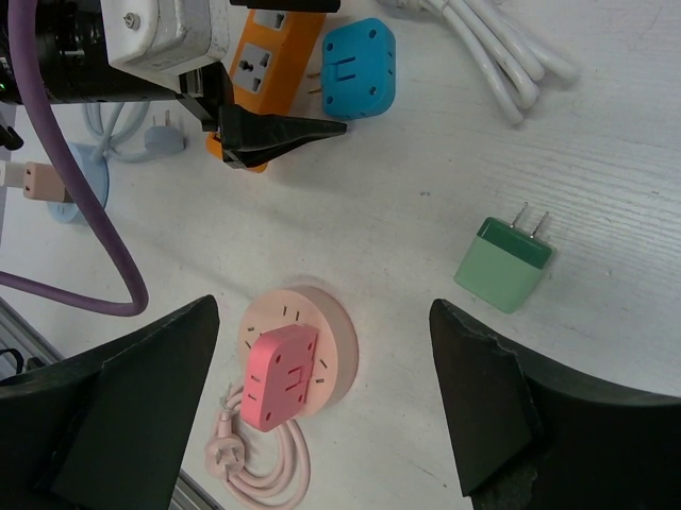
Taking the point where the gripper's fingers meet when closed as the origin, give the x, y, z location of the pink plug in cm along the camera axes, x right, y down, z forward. (-3.1, 4.4, 11.7)
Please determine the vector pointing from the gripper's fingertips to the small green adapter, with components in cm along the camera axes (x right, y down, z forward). (9.9, -1.3, 8.9)
